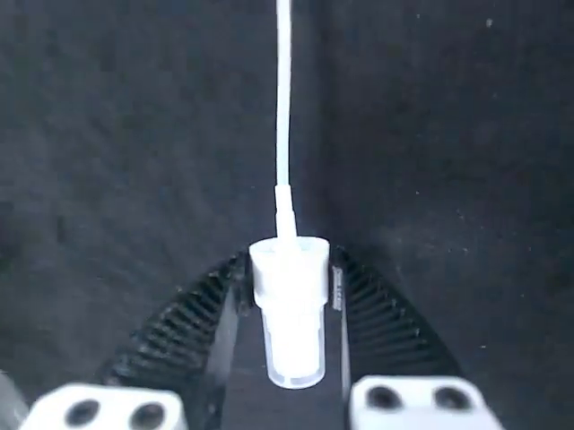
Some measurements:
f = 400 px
Q1. depth check: the surface at (344, 50) vs the surface at (40, 396), which is farther
A1. surface at (40, 396)

Q2. depth check: the surface at (543, 120) vs the surface at (166, 324), which is farther
A2. surface at (543, 120)

Q3. how far between the surface at (344, 50) and the surface at (223, 187)
(in meters) Just the number.
A3. 0.060

Q4. At what distance from the camera does the surface at (266, 269) appear, in meters? Just the number.
A4. 0.122

Q5. Tell me how far it is between the surface at (315, 358) and the surface at (543, 120). (in meters) Just the number.
A5. 0.106

Q6. Estimate how far from the lens the surface at (223, 187) is. (in meters) Just the number.
A6. 0.141

Q7. How far from the camera would you say the surface at (315, 358) is, in meters? Just the number.
A7. 0.131

Q8. how far the surface at (166, 324) from the surface at (266, 269)
(in meters) Just the number.
A8. 0.034

